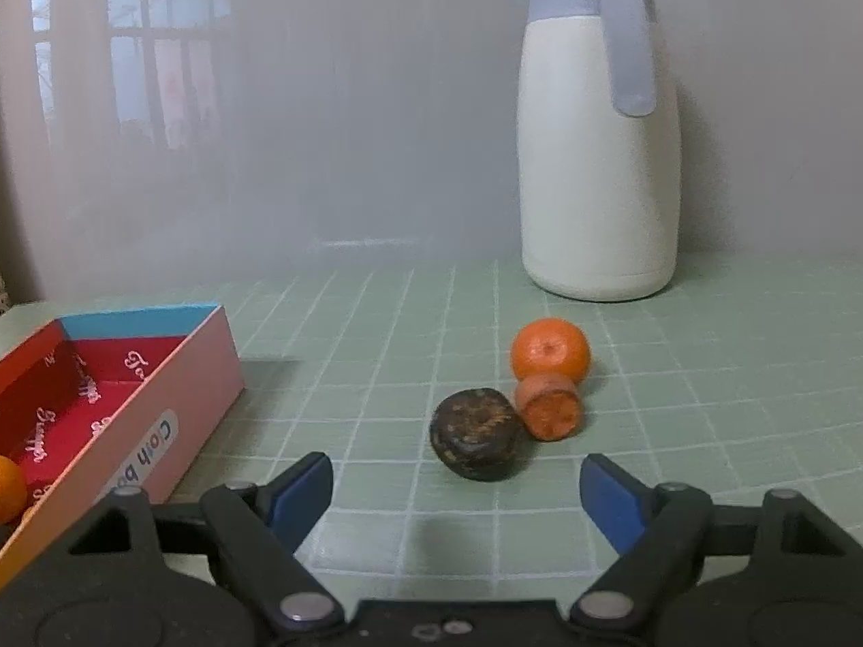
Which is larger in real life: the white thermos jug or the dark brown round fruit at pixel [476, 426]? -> white thermos jug
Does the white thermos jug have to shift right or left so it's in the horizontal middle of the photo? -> left
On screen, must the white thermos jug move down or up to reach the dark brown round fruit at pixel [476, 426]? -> down
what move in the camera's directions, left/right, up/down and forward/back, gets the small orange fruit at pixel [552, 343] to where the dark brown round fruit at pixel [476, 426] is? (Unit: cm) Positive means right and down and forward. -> [-3.8, 3.5, -3.6]
